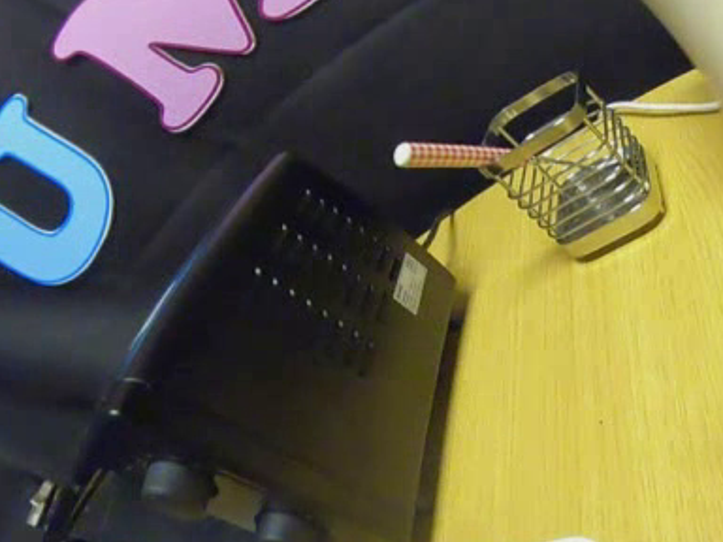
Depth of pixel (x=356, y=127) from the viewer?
~0.745 m
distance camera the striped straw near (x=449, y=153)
~0.357 m
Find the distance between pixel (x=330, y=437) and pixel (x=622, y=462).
~0.153 m
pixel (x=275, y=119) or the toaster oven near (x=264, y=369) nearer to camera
The toaster oven near (x=264, y=369)
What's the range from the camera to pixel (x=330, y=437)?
~0.318 m
